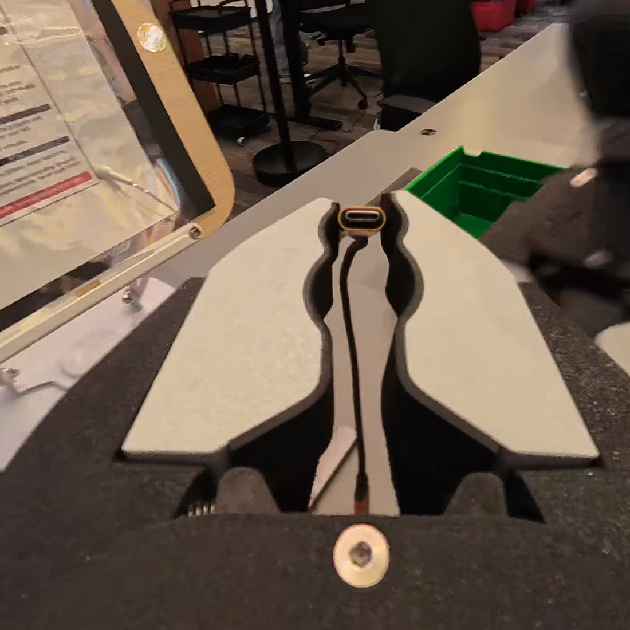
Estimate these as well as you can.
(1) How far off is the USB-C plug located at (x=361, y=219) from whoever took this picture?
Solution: Roughly 11.8 centimetres from the viewpoint.
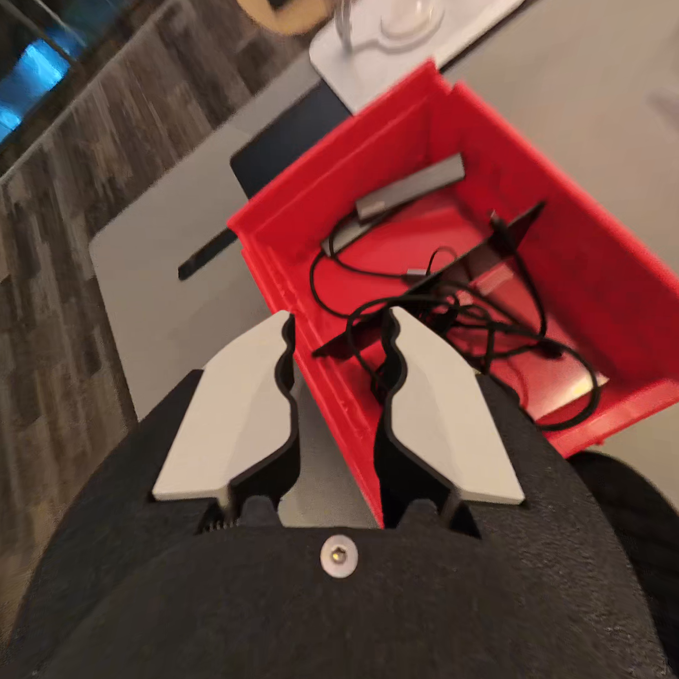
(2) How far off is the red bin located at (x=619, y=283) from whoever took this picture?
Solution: Roughly 19.7 centimetres from the viewpoint.
